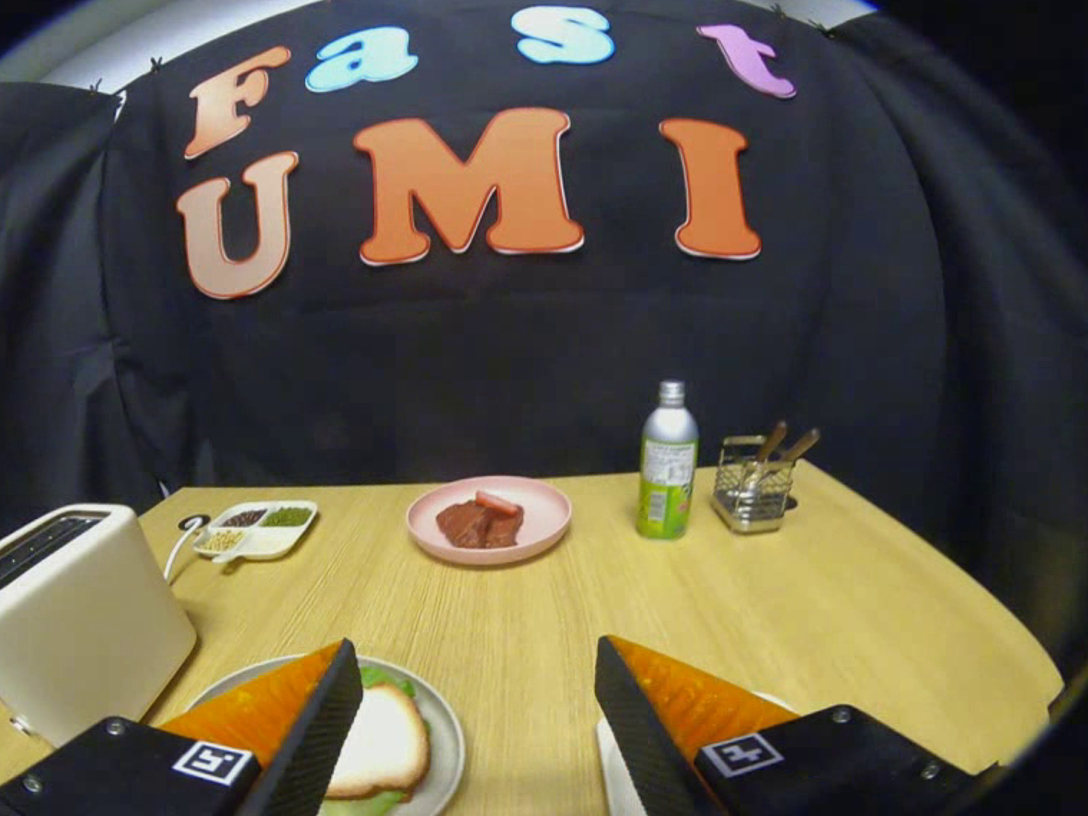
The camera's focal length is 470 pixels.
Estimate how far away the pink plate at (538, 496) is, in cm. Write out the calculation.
Real size ≈ 20.7 cm
Opposite edges: (407, 521), (568, 521)
Apparent size = 568 − 407 = 161 px
Distance from the camera = focal length × real size ÷ apparent size = 470 × 20.7 ÷ 161 = 60.4 cm
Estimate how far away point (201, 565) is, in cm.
51.9
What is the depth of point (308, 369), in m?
0.845
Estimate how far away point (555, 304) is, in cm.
72.7
